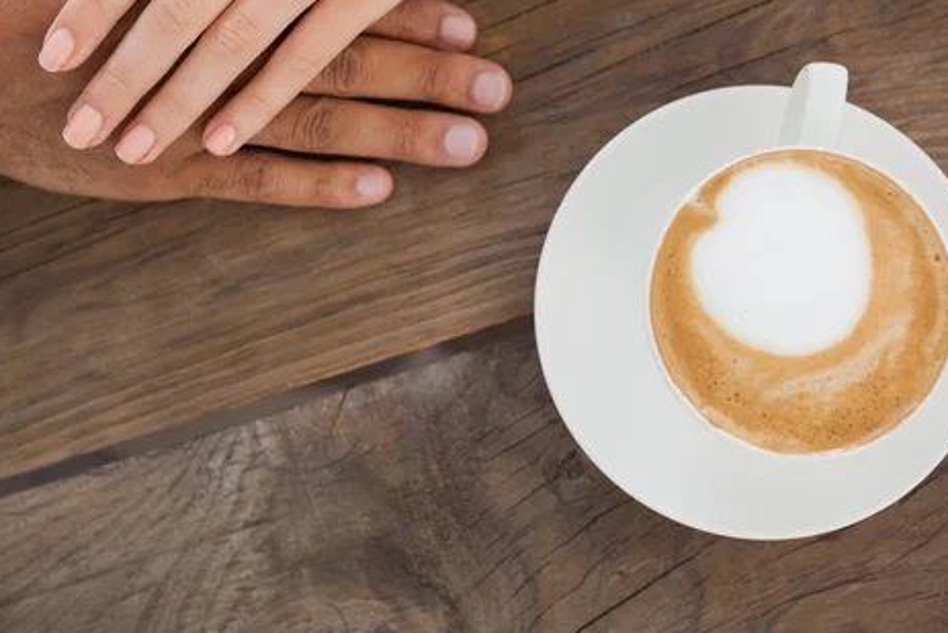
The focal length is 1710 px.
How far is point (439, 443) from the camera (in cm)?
61.2
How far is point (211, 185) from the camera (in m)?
0.615
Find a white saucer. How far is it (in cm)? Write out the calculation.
Pixel: (633, 377)
Endpoints: (584, 169), (887, 504)
Size in pixels = sqrt((887 - 584)^2 + (504 - 169)^2) = 452 px
Actual size ≈ 15.4 cm
Depth = focal length * actual size / size in pixels = 1710 * 15.4 / 452 = 58.3 cm
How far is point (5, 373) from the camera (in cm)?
62.1
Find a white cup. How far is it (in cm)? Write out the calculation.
Pixel: (793, 136)
Endpoints: (748, 443), (826, 62)
Size in pixels = sqrt((826 - 748)^2 + (443 - 62)^2) = 389 px
Actual size ≈ 12.3 cm
Depth = focal length * actual size / size in pixels = 1710 * 12.3 / 389 = 54.1 cm
